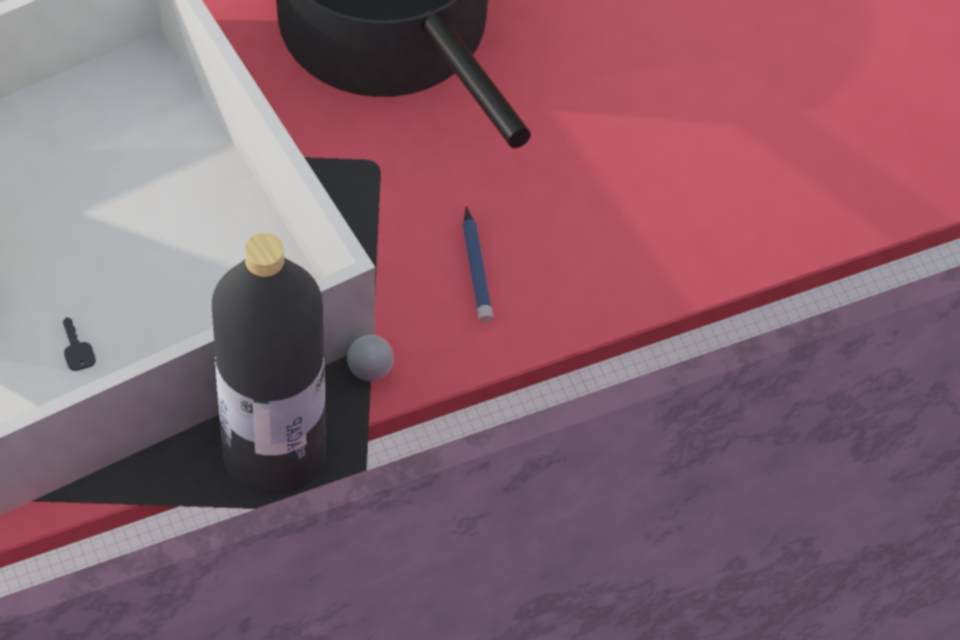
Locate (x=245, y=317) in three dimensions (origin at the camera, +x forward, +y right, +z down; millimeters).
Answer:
(2598, -183, -2)

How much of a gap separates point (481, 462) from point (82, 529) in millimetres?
495

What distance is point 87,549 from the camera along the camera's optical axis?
148.44 inches

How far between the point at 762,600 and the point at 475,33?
0.587 meters

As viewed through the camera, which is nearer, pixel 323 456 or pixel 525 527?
pixel 525 527

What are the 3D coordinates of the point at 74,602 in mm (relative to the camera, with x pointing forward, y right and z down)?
(2365, -288, 201)

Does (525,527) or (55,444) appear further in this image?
(55,444)

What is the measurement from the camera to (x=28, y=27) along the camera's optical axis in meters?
2.953

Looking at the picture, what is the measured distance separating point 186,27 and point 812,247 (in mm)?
591

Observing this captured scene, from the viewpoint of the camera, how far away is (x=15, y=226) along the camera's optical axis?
2940 mm

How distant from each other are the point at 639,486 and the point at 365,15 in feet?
2.247

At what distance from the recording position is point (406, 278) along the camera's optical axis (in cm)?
292.6

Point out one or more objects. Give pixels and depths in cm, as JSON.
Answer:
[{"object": "marker", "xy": [477, 268], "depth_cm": 291.8}, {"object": "key", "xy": [77, 349], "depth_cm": 287.0}]

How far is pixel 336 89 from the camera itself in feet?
9.951

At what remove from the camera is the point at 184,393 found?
278.9cm

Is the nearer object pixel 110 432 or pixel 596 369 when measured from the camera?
pixel 110 432

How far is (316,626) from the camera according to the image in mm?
2550

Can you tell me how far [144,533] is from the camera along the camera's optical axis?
3783mm
